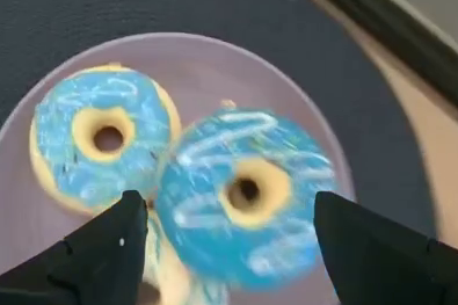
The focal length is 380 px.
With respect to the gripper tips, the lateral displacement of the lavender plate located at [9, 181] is 109 millimeters to the left.
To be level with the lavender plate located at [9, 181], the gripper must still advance 85 millimeters.
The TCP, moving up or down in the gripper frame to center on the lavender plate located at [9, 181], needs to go 35 millimeters down.
